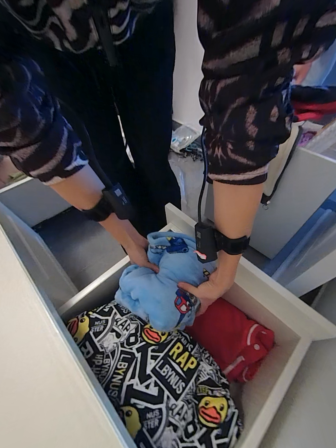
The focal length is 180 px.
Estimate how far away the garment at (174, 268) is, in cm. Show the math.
Edge pixels: (193, 237), (140, 318)
True size ≈ 22.8 cm
Size in the image = √((193 − 140)² + (318 − 237)²) = 97 px
Depth = focal length × true size ÷ size in the image = 180 × 22.8 ÷ 97 = 42.3 cm
